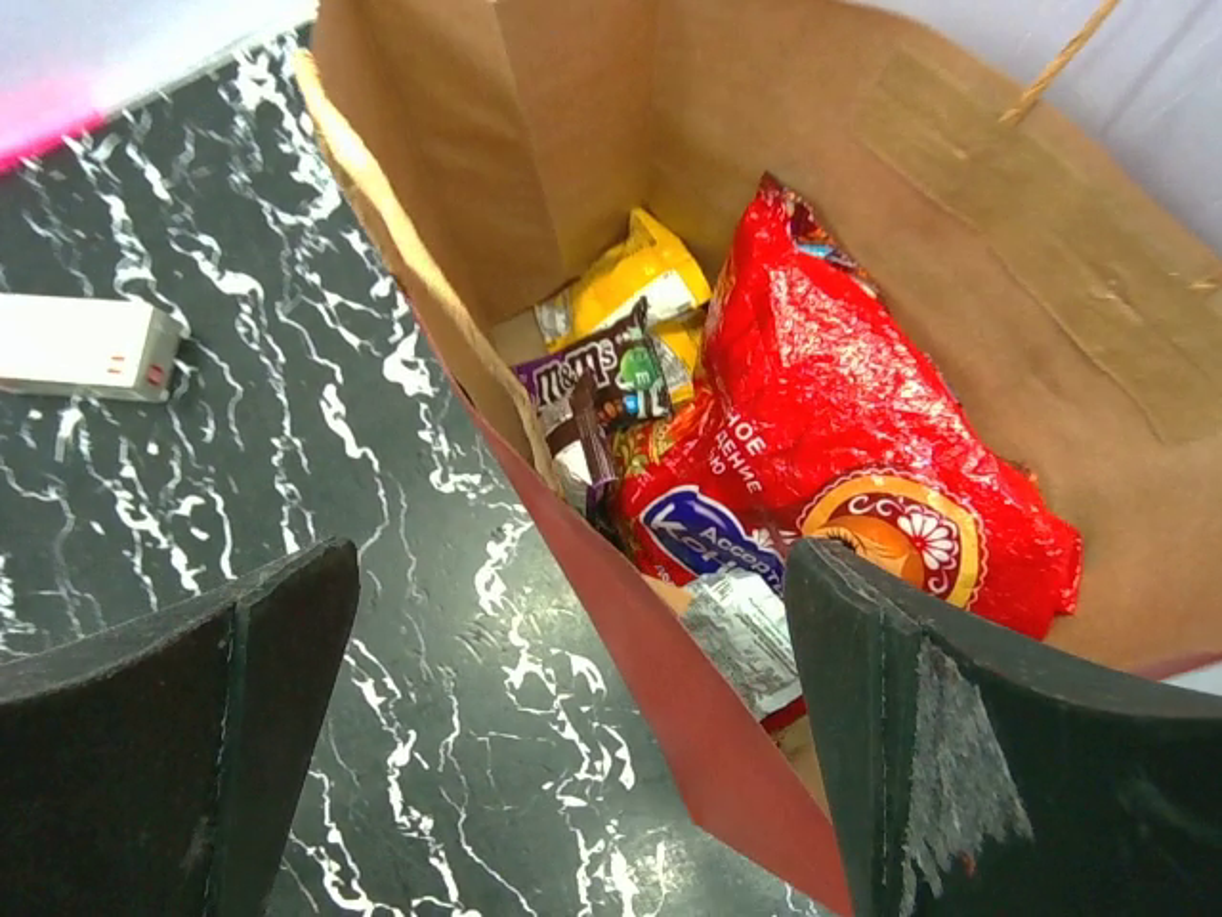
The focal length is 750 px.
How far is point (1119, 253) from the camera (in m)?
0.22
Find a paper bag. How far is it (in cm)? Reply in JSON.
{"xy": [493, 134], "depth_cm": 28.0}
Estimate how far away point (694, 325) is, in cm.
39.5
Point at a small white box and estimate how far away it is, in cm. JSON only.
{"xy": [104, 348], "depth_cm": 45.7}
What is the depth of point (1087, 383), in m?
0.25
